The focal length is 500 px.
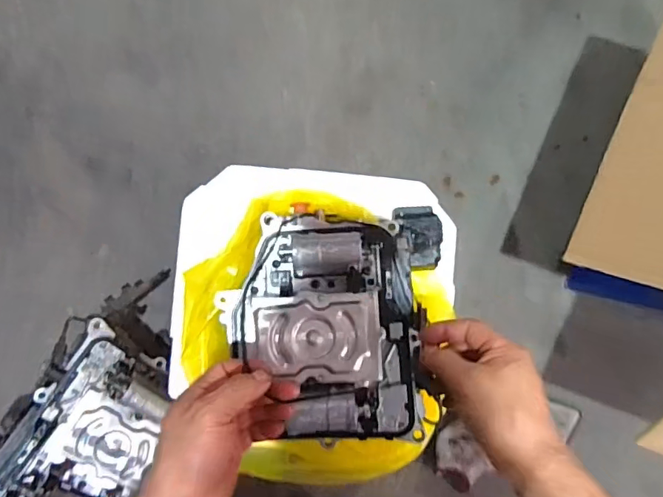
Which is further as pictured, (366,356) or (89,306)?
(89,306)

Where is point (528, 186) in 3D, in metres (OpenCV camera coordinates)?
(0.305, -0.096, 0.782)

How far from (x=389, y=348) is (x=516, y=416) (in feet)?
0.59

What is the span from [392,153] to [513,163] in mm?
188

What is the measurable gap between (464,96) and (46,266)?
68.7 centimetres

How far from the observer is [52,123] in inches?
30.21

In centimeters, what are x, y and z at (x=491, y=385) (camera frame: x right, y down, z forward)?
(11.4, 9.8, 36.0)

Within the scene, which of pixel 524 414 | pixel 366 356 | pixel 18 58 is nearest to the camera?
pixel 524 414

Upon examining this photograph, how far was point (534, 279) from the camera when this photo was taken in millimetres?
786

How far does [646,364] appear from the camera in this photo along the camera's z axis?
72.6cm

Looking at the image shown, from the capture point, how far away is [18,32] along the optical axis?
2.506 feet

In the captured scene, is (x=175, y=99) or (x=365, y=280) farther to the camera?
(x=175, y=99)

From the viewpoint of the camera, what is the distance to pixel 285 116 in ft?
2.58

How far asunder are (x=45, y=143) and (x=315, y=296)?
0.53 meters

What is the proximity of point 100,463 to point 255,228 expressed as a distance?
1.167 feet

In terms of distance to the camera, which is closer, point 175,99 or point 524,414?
point 524,414

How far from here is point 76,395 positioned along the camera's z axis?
24.40 inches

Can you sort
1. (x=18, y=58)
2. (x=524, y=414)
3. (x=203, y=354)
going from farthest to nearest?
(x=18, y=58) → (x=203, y=354) → (x=524, y=414)

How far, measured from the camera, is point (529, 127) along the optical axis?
0.78 m

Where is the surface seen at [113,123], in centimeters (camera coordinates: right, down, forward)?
(-33.3, -19.1, 77.1)

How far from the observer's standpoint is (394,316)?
51.5 centimetres

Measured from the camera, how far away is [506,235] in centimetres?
78.2

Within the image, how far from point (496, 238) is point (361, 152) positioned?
0.25 metres
